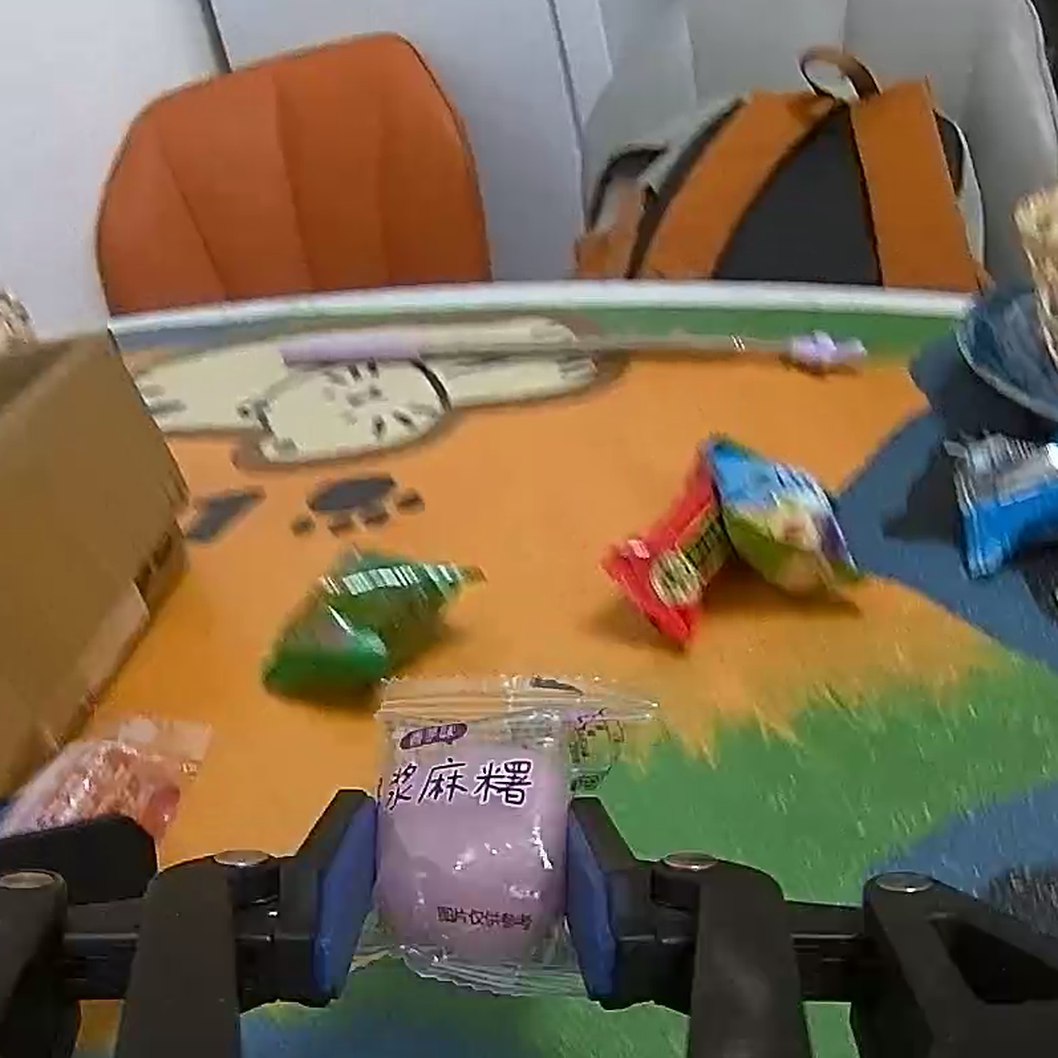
Q1. If this photo were flipped left to right, would the green packet at (365, 612) appear to the left or right of the red packet at (657, 552)?
A1. Right

Q2. Should I advise someone starting from the red packet at (657, 552) to search to the left in the image for the green packet at (365, 612)?
A2. Yes

